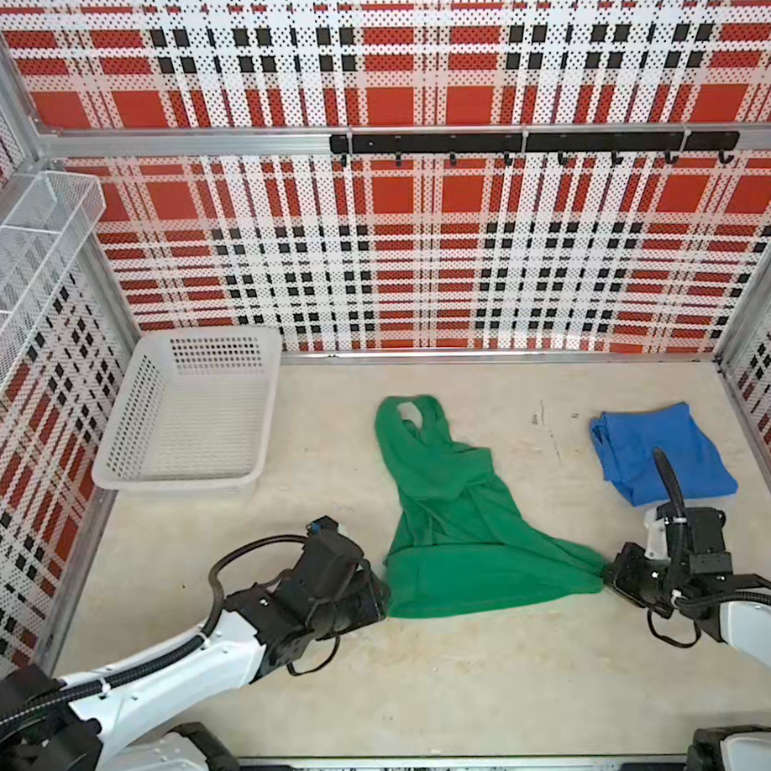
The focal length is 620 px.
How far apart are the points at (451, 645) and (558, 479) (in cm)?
34.4
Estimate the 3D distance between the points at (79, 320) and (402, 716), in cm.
83.8
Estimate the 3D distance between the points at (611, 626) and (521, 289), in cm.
62.4
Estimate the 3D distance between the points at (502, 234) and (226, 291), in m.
0.53
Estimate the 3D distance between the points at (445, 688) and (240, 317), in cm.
78.3
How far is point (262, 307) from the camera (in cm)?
120.3
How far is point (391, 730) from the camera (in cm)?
80.7
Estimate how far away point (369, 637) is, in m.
0.88
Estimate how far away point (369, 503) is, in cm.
102.2
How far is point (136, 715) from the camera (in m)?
0.47
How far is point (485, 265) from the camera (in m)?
1.14
